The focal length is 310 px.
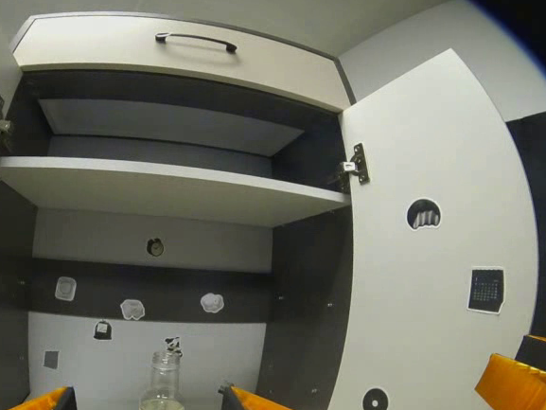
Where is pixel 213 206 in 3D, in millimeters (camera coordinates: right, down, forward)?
(-95, 3, 478)

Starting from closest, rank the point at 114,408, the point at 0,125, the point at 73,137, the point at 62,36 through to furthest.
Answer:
the point at 0,125
the point at 62,36
the point at 114,408
the point at 73,137

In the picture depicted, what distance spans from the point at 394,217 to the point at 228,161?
1.261ft

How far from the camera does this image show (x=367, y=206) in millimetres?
397

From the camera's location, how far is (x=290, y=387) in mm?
438

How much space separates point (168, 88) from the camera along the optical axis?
38.0 cm

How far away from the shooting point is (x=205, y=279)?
54.6 cm

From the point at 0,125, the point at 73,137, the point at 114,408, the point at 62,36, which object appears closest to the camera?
the point at 0,125

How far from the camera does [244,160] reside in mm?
646

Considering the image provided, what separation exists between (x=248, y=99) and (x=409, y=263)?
322mm

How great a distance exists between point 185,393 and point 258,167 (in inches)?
21.76

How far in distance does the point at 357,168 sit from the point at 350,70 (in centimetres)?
21.6

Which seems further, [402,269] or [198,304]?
[198,304]

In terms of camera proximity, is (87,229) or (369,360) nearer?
(369,360)

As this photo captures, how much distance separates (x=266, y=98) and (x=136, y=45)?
0.20 m

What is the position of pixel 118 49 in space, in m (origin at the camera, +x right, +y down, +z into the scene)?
(-0.167, -0.241, 0.313)

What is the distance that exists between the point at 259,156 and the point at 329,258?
312 mm

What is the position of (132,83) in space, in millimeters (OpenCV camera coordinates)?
(-169, -196, 353)

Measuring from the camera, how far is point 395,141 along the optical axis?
364mm

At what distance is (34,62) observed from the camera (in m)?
0.26

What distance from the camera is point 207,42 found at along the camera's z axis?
0.38m

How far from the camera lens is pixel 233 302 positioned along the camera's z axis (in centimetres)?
55.8

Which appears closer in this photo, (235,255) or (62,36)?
(62,36)
